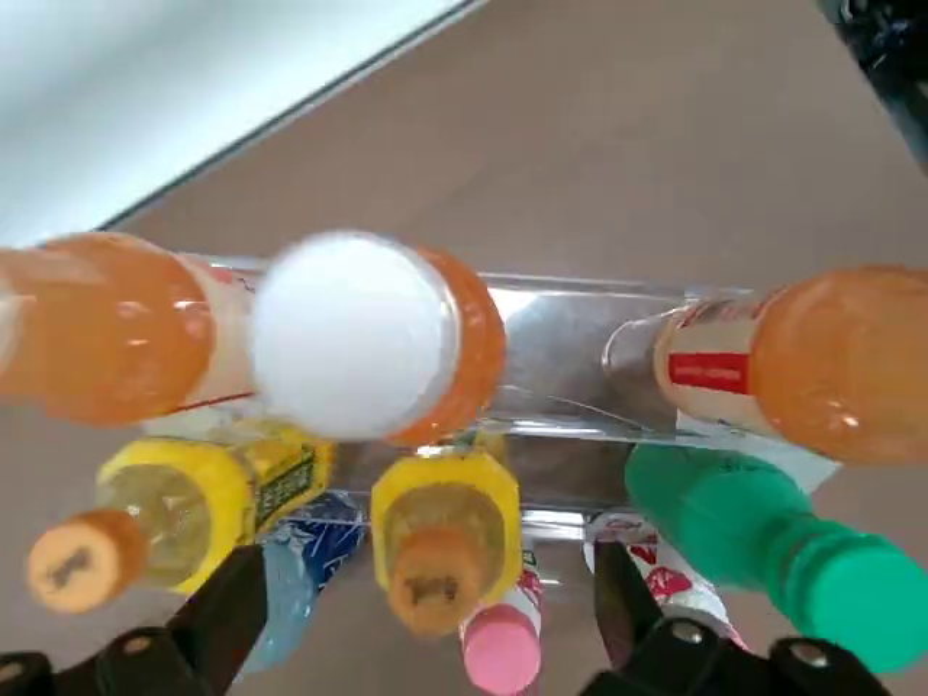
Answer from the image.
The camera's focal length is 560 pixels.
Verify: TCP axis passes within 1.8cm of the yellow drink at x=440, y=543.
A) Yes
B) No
A
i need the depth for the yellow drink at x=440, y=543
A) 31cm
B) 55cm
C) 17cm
C
